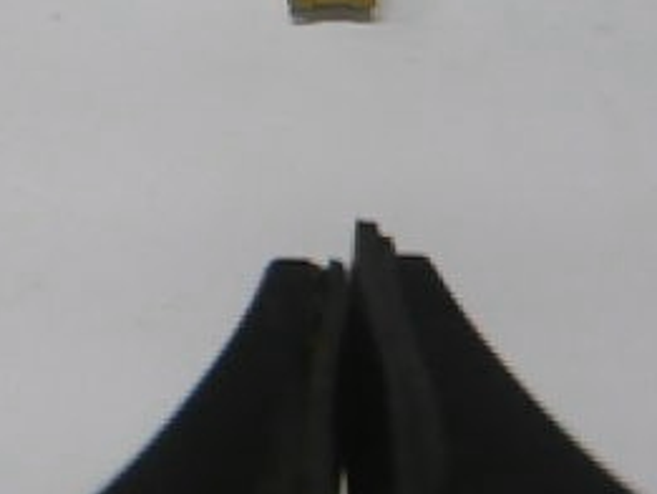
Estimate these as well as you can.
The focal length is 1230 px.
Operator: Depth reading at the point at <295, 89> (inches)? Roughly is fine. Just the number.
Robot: 18
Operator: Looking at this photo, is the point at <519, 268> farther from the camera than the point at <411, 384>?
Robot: Yes.
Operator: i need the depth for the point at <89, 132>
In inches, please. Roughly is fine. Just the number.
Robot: 17
